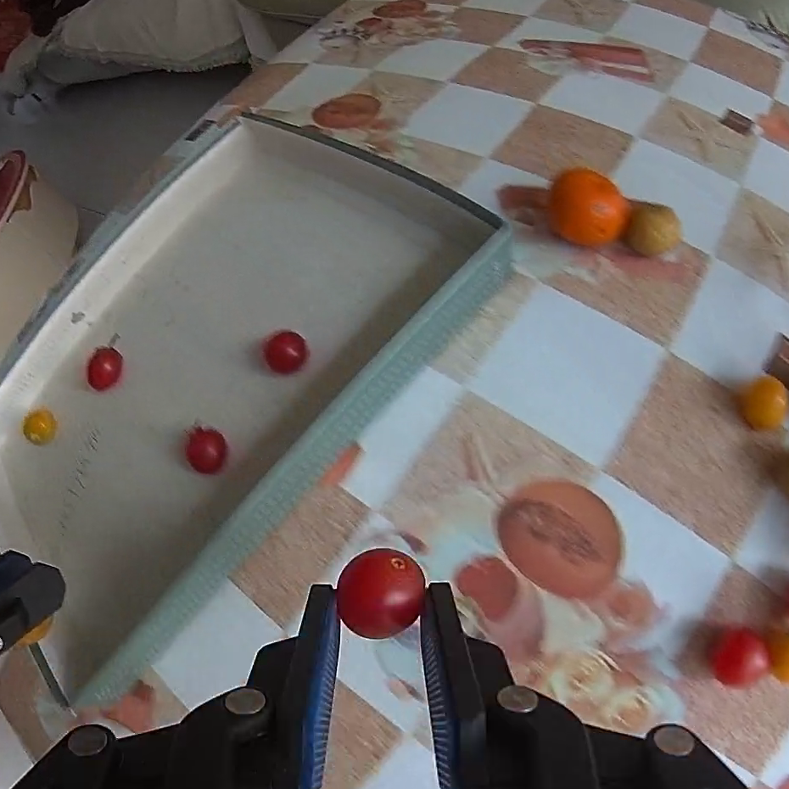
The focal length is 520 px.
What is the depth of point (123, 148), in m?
1.391
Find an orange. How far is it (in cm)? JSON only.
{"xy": [590, 210], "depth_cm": 19.2}
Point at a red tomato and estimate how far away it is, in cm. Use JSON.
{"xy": [382, 586], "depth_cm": 11.2}
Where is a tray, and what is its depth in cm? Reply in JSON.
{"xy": [283, 226], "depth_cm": 26.7}
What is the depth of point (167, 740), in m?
0.067
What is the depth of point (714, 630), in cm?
16.0
